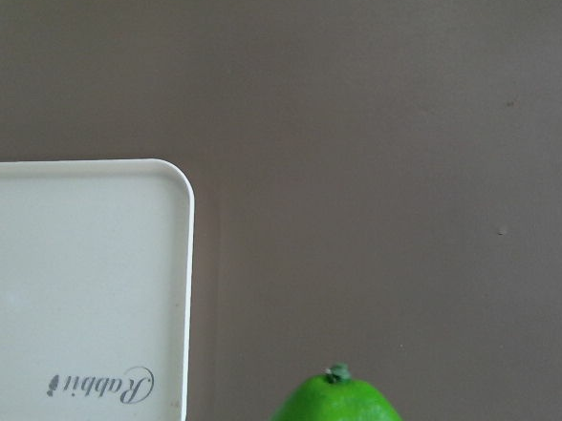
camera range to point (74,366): 13.6 in.
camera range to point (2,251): 14.5 in.
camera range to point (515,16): 12.8 in.
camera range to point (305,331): 12.7 in.
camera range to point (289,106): 13.6 in.
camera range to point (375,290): 12.5 in.
